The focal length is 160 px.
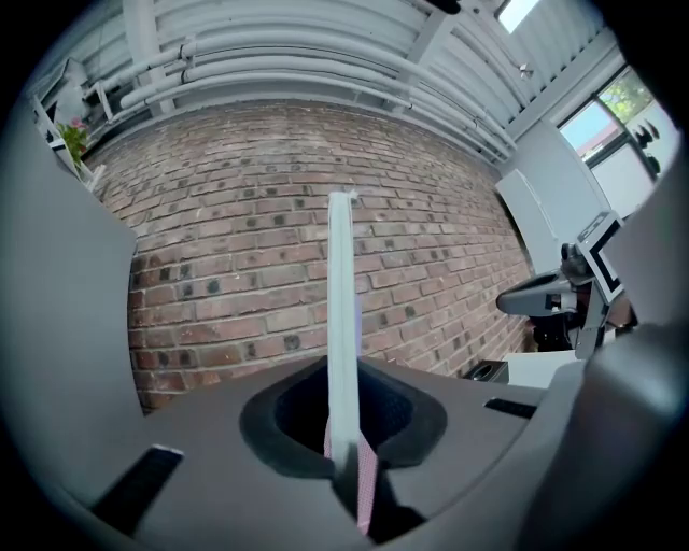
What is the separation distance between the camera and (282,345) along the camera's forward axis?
375mm

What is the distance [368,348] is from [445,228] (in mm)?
636

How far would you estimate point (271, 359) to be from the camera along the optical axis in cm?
35.8

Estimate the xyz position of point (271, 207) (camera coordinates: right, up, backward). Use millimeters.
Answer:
(-224, 218, -470)

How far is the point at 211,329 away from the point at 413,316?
0.584 m

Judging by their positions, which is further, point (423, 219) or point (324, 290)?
point (423, 219)

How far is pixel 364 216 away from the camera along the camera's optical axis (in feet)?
1.812

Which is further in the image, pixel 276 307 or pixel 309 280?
pixel 309 280

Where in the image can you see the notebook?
(340, 312)

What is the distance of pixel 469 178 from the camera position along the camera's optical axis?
1006mm

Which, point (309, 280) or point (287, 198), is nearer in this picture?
point (309, 280)

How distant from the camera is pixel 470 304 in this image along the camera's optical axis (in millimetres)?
591

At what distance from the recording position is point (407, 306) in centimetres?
49.9

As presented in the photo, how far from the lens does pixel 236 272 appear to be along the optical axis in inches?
15.39

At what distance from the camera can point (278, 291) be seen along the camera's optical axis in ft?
1.339

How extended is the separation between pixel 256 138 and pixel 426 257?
887mm

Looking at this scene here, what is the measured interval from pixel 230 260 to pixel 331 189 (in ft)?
1.343

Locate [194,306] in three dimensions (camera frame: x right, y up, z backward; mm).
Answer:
(-388, -80, -335)
